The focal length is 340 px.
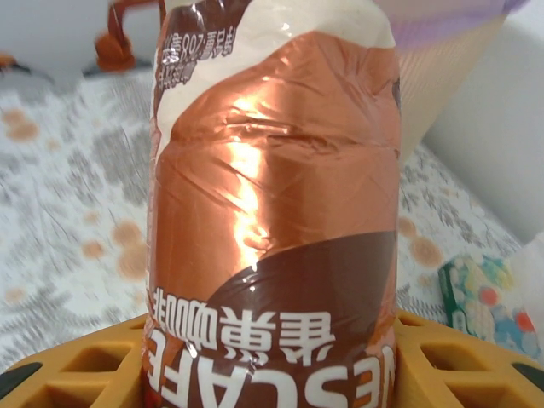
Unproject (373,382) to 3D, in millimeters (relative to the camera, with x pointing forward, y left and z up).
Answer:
(58, -18, -31)

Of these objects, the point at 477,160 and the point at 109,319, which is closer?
the point at 109,319

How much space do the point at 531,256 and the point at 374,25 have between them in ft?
1.157

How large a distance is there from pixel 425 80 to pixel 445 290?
0.752ft

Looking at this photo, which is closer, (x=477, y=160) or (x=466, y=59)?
(x=466, y=59)

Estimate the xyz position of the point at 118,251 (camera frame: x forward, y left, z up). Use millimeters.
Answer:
(377, 172, -54)

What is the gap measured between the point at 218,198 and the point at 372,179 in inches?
1.05

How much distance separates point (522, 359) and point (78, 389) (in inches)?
3.23

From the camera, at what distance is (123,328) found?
0.078 meters

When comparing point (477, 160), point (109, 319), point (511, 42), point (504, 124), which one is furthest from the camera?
point (477, 160)

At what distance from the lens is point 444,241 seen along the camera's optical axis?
1.407 feet

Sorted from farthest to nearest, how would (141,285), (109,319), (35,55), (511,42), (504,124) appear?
1. (35,55)
2. (504,124)
3. (511,42)
4. (141,285)
5. (109,319)

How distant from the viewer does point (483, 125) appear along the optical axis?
0.484m

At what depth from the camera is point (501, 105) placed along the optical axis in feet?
1.489

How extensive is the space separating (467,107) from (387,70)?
52.7 cm

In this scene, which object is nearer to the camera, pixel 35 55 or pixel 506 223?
pixel 506 223

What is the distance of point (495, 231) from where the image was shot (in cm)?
44.8

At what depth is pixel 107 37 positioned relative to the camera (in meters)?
0.596

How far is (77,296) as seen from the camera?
1.121 feet

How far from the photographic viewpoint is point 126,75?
1.895ft

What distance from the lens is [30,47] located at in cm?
55.6

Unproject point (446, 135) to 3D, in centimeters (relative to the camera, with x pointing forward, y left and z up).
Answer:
(54.5, -28.5, 11.3)

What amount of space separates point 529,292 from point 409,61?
0.245 meters
